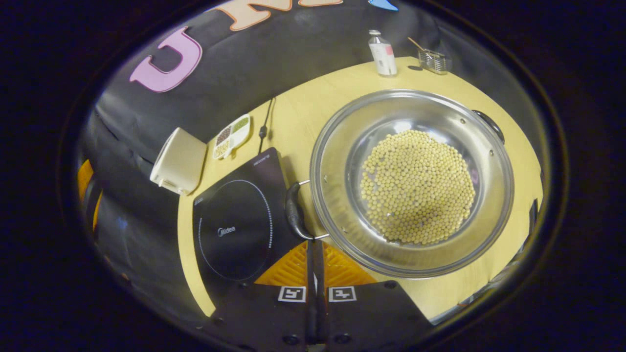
Who's closer to the camera, the steel pot at x=411, y=181 or the surface at x=280, y=67?
1) the steel pot at x=411, y=181
2) the surface at x=280, y=67
1
Estimate the distance that separates the steel pot at x=411, y=181 and the black induction cooktop at x=234, y=225.
1) 3 inches
2) 11 inches
3) 5 inches
2
What's the length of the vector from the surface at x=339, y=255 to the surface at x=322, y=186? Give it in inches. Roughly is fine.
3 inches
How much extra depth does the surface at x=396, y=160 have over the surface at x=339, y=255?
1) 2 inches
2) 4 inches
2
what is distance between the surface at x=280, y=67 and the surface at x=269, y=194
1) 31 inches
2) 17 inches
2
